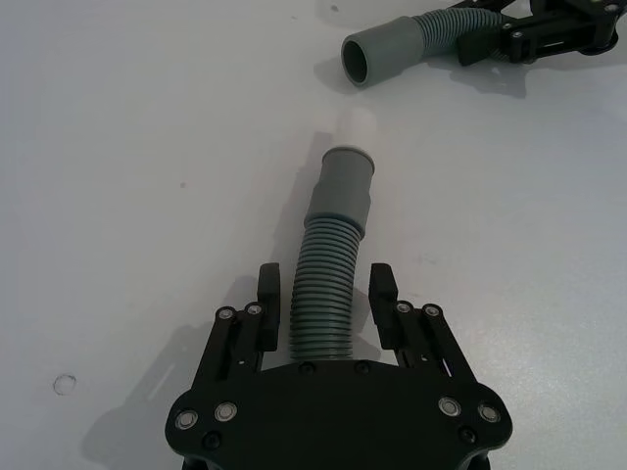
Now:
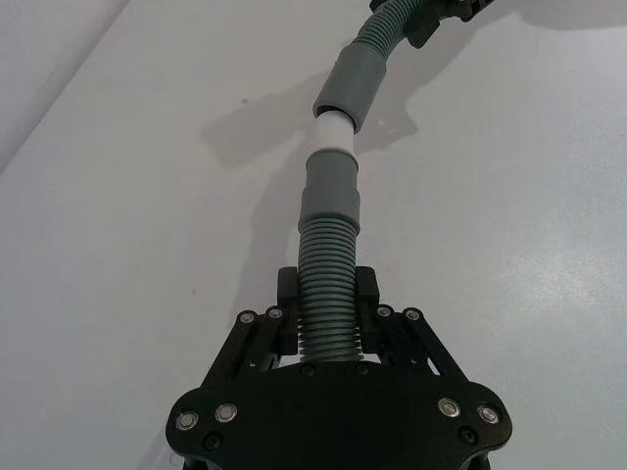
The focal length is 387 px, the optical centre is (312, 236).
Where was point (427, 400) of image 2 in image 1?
on the gripper
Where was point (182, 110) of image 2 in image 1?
out of view
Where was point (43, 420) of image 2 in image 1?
out of view
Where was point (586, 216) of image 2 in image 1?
out of view
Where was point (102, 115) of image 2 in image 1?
out of view
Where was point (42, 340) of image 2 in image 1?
out of view
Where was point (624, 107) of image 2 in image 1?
out of view
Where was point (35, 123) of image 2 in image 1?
out of view
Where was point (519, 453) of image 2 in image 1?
out of view
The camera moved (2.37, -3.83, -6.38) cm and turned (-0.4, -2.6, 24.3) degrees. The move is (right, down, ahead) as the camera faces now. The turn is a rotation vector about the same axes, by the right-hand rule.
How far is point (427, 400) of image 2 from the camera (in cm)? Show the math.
Match in image 1: it moves with the camera, so can't triangulate
Depth by eye ≈ 10.0 cm
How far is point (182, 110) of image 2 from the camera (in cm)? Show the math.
Match in image 1: out of view, so can't triangulate
Depth by eye ≈ 28.6 cm
